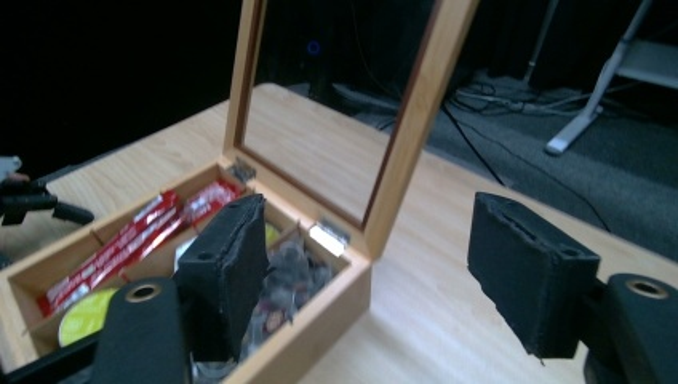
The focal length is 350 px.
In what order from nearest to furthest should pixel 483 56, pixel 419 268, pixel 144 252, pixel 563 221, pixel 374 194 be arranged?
pixel 374 194 < pixel 144 252 < pixel 419 268 < pixel 563 221 < pixel 483 56

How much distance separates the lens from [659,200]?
1.287m

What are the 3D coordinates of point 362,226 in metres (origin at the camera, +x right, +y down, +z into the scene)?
(0.020, 0.029, 0.293)

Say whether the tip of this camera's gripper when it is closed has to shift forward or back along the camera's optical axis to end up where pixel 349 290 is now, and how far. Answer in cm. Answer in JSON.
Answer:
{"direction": "forward", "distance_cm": 16.9}

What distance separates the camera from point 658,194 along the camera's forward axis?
4.295ft

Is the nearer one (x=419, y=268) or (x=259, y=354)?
(x=259, y=354)

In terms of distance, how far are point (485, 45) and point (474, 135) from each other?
64.2 cm

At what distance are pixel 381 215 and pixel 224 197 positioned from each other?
0.183m

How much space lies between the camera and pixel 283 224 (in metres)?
0.343

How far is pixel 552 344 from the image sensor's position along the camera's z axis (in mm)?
70

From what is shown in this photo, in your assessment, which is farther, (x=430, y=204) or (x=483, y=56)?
(x=483, y=56)

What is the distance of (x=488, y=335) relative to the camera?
1.033 feet

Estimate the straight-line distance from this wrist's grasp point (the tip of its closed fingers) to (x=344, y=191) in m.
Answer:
0.230

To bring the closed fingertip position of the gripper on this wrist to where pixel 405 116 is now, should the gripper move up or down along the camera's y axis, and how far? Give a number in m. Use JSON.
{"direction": "up", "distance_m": 0.061}

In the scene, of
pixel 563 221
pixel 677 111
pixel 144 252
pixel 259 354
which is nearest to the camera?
pixel 259 354

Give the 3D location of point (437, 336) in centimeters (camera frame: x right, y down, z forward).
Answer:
(9.0, 13.2, 31.6)

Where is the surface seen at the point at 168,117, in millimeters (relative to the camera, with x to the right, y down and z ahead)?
(-685, -300, 1399)

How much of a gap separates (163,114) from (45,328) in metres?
1.283

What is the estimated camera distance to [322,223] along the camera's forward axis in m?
0.319

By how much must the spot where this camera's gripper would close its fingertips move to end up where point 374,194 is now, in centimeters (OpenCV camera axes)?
(2.1, -0.4, 16.7)

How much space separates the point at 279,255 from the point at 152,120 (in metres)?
1.295

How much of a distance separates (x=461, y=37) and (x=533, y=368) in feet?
0.896

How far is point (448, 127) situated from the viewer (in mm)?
1695

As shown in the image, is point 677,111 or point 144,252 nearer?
point 144,252

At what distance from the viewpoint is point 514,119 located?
1.717m

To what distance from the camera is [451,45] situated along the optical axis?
223 mm

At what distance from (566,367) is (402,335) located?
139 mm
